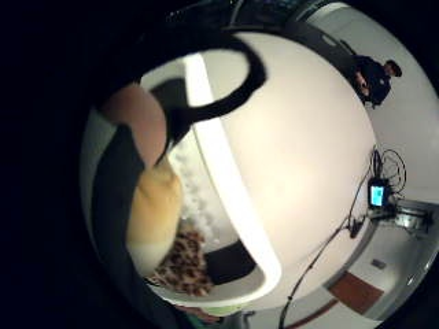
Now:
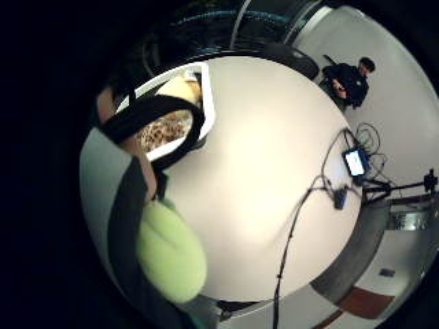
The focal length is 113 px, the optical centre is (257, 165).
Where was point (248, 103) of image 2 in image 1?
[292, 133]
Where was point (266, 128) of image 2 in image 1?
[314, 179]
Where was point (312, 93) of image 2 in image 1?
[352, 103]
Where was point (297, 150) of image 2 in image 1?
[337, 198]
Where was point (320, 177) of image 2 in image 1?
[347, 218]
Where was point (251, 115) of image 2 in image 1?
[297, 160]
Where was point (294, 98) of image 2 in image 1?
[340, 115]
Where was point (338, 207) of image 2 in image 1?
[353, 236]
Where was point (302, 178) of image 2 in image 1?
[334, 225]
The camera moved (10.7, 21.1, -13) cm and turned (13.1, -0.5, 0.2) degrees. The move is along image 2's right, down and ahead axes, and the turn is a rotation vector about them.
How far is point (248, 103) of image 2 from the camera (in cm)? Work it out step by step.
Match in image 1: (292, 133)
Lens distortion: too large to triangulate
Depth by eye: about 36.8 cm
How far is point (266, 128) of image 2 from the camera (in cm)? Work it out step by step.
Match in image 1: (314, 179)
Lens distortion: too large to triangulate
Depth by eye: about 36.1 cm
